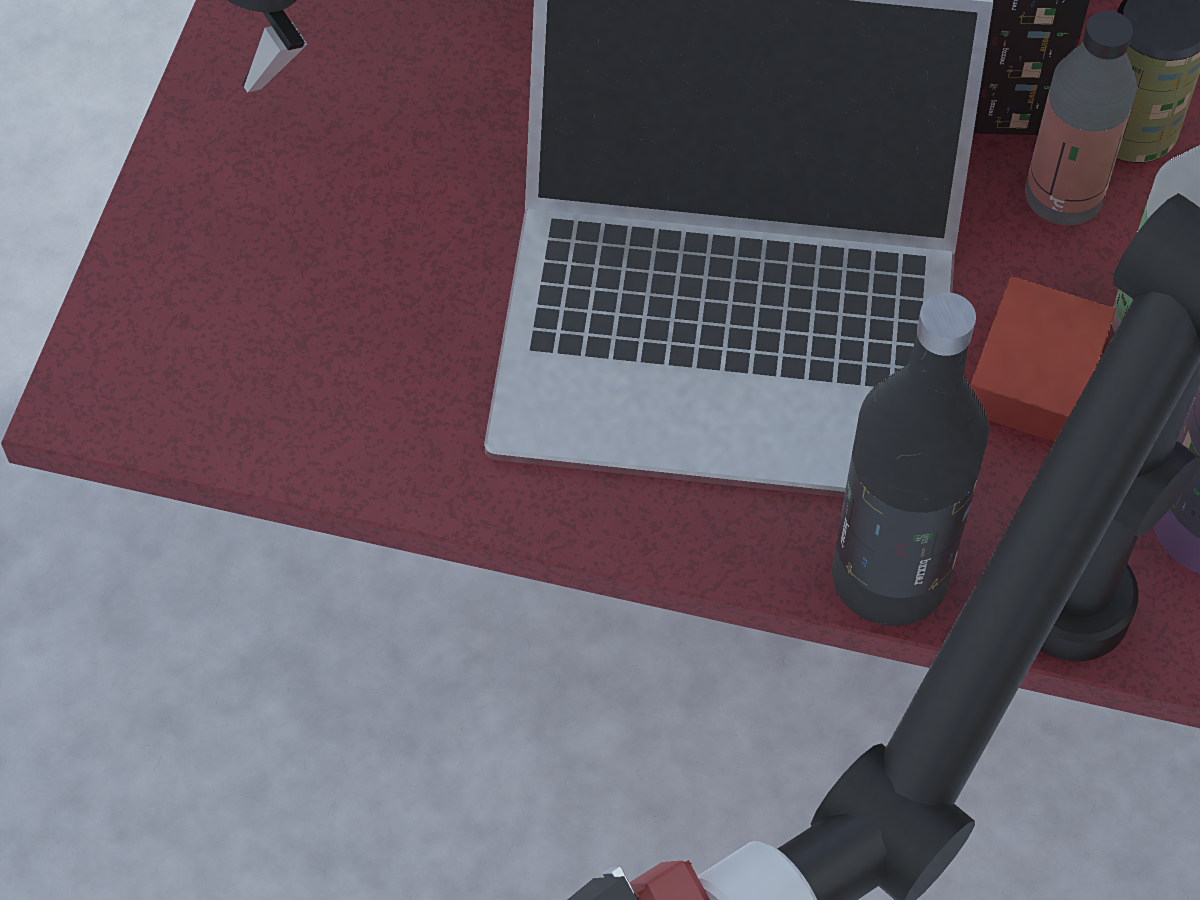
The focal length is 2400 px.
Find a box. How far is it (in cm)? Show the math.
Position in the image: (1039, 357)
Edges: (1015, 428), (1062, 292)
Span in the image = √((1062 − 1015)² + (428 − 292)²) = 144 px
Actual span ≈ 10.1 cm
Distance from the camera = focal length × actual span ÷ span in the image = 2400 × 10.1 ÷ 144 = 168.3 cm
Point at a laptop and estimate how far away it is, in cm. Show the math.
Position in the image: (730, 229)
Edges: (525, 205), (954, 253)
Span in the image = √((954 − 525)² + (253 − 205)²) = 432 px
Actual span ≈ 30.2 cm
Distance from the camera = focal length × actual span ÷ span in the image = 2400 × 30.2 ÷ 432 = 167.8 cm
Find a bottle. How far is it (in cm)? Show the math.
Position in the image: (912, 475)
Edges: (854, 442), (977, 475)
Span in the image = √((977 − 854)² + (475 − 442)²) = 127 px
Actual span ≈ 7.3 cm
Distance from the camera = focal length × actual span ÷ span in the image = 2400 × 7.3 ÷ 127 = 138.0 cm
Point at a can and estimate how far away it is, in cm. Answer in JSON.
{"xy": [1160, 74], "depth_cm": 163.3}
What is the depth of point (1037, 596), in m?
1.208
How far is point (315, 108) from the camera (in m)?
1.749
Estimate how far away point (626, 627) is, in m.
2.492
